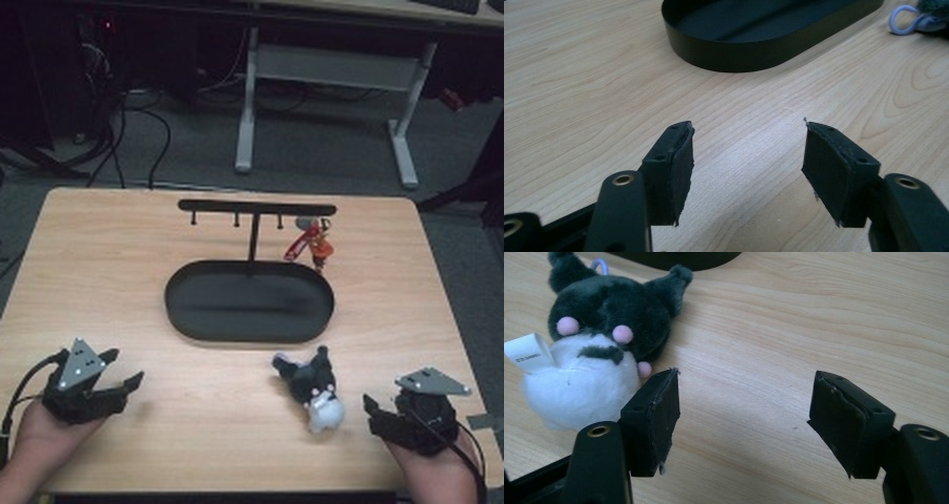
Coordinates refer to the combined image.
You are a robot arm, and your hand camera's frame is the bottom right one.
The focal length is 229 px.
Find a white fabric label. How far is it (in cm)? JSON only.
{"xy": [527, 354], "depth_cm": 9.9}
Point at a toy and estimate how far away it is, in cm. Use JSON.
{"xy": [595, 352], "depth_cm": 11.3}
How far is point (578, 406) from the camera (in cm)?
10.5
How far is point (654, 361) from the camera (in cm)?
16.9
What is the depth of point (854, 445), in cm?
7.2
